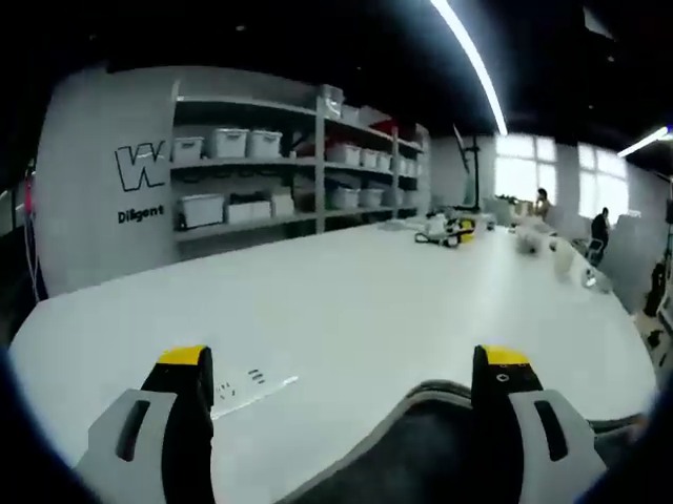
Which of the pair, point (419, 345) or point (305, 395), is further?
point (419, 345)

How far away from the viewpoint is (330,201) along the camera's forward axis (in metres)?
2.948

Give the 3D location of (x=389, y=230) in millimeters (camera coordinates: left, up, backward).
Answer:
(-233, 99, -1046)

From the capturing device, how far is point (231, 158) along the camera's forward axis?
1524 mm

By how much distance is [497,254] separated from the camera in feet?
2.110

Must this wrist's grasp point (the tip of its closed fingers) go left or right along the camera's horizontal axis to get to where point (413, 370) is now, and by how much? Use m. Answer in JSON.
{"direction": "right", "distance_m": 0.086}

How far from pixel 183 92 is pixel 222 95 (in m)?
0.477

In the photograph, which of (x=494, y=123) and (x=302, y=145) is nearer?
(x=302, y=145)

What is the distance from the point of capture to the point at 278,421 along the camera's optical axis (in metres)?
0.153

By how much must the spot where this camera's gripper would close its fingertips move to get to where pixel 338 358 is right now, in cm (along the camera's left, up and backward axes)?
(0.0, -7.8, -12.1)

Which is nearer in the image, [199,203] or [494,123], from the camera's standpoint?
[199,203]

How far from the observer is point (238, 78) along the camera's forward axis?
1834mm

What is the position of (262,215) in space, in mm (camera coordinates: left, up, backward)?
(793, 359, -2153)

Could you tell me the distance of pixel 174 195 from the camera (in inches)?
67.57

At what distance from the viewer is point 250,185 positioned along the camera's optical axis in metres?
2.326

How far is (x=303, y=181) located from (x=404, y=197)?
75.58 inches

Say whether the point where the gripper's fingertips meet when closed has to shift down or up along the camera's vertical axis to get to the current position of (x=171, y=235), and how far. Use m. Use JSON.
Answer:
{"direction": "up", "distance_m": 0.166}

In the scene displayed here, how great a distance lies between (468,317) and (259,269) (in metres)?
0.485

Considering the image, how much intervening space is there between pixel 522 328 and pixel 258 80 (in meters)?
3.129

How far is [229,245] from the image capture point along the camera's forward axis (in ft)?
7.188

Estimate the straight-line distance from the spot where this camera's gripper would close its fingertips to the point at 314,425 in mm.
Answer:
110

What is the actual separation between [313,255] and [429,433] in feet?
1.908

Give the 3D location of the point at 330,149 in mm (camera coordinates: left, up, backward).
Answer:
(126, 1293, -2639)

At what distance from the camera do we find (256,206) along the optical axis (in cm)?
208.6

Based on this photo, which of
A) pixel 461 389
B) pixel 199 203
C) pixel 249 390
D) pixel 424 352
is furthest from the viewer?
pixel 199 203

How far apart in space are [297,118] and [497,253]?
2.261m

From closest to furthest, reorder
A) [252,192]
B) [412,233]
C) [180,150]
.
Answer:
[412,233] → [180,150] → [252,192]
